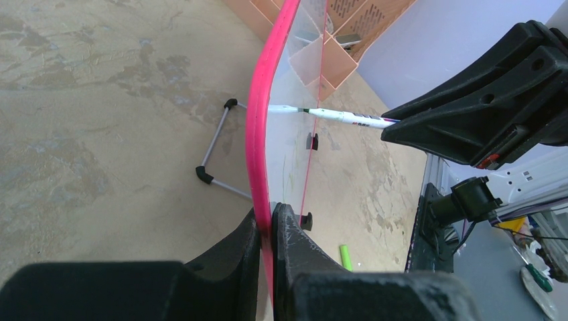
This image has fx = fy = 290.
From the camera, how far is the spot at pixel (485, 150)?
approx. 0.232 m

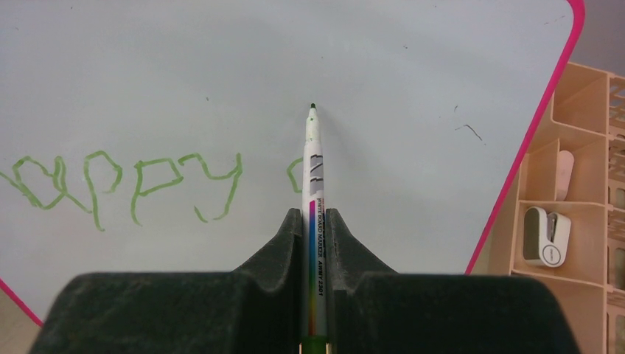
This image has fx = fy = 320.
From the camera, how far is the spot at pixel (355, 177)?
approx. 0.230 m

